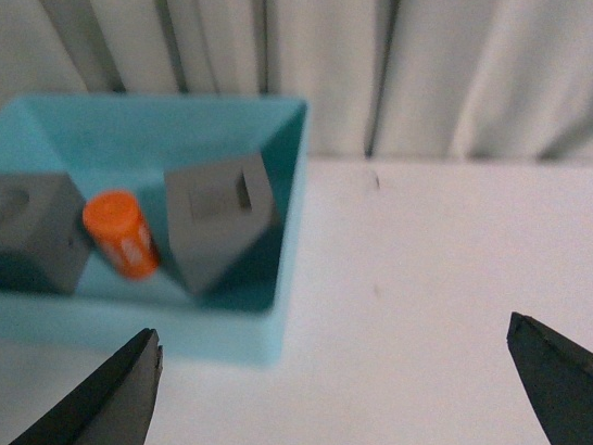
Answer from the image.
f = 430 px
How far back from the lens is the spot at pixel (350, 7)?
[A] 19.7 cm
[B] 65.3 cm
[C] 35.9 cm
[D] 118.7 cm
C
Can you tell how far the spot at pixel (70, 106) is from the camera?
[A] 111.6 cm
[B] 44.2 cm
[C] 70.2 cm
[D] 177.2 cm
B
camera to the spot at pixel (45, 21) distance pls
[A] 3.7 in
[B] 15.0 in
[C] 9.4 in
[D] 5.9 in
B
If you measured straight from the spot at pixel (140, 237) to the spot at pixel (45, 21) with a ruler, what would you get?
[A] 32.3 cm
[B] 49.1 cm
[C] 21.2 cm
C
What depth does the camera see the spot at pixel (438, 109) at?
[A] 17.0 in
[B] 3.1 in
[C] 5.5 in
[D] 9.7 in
A
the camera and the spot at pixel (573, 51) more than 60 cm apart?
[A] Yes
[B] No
B
